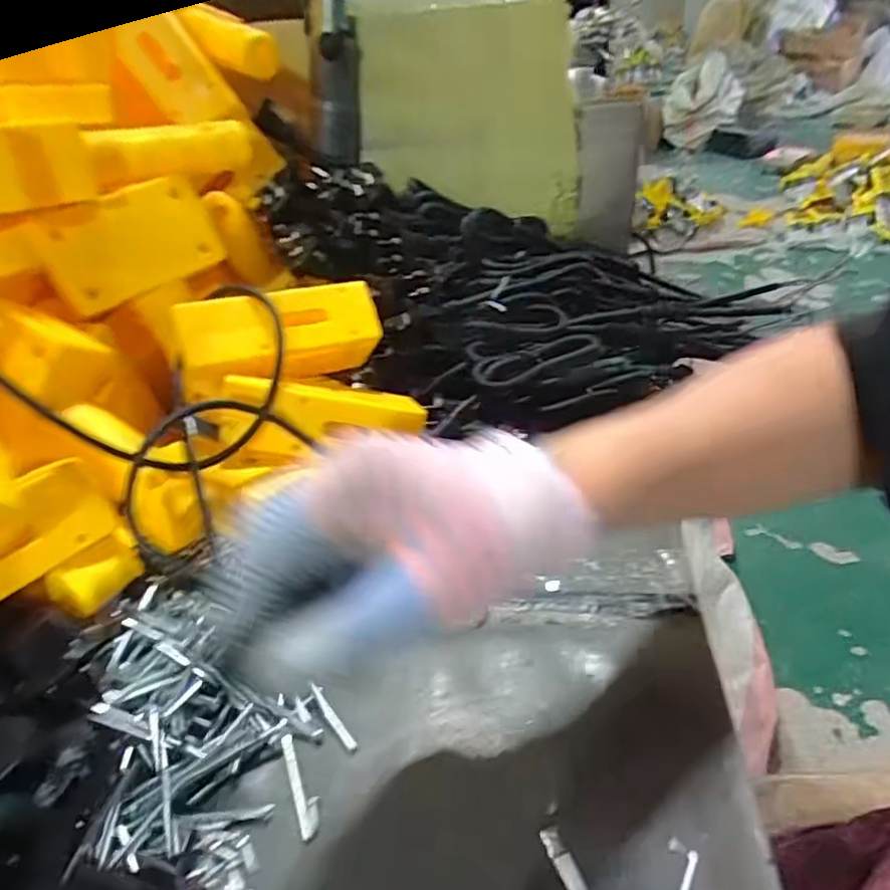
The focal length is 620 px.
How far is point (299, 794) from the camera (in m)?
0.27
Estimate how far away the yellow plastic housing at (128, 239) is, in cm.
39.4
